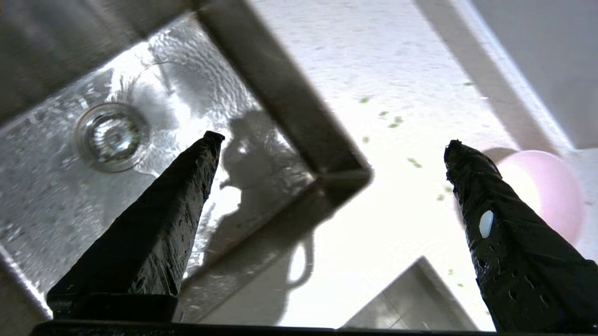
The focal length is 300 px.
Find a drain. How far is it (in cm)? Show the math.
Position in the image: (113, 129)
Edge pixels: (75, 137), (149, 137)
Span in the image = 149 - 75 = 74 px
True span: about 11.6 cm
Distance from the camera = focal length * true span / span in the image = 300 * 11.6 / 74 = 47.0 cm
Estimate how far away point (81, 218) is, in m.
0.493
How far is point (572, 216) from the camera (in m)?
0.395
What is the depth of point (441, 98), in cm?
36.7
